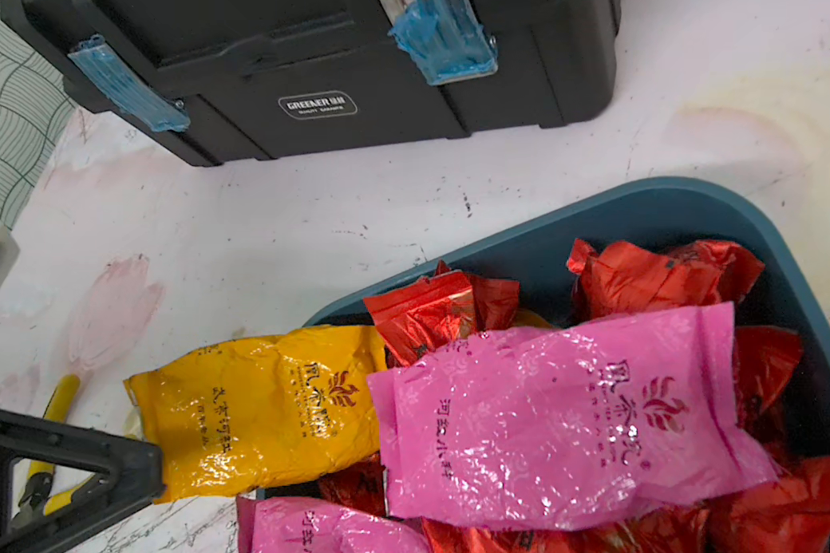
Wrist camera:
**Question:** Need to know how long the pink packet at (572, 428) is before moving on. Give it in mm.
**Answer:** 124mm.

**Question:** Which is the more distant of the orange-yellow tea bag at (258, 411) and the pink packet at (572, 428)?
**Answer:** The orange-yellow tea bag.

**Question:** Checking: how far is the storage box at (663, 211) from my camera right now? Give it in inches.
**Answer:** 9.4in.

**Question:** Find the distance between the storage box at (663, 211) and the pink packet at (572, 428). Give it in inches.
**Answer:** 4.5in.

